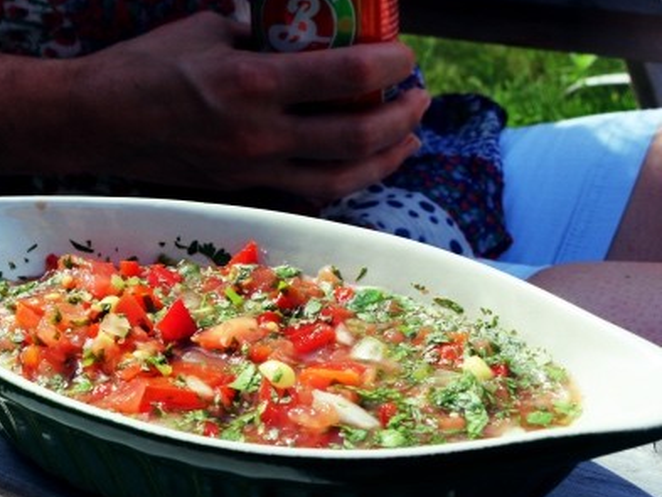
The camera is separated from the diced tomato at (231, 334) by 0.752 m.
From the image, the width of the diced tomato at (231, 334) is estimated at 0.010 m.
The maximum extent of the diced tomato at (231, 334) is roughly 0.024 m.
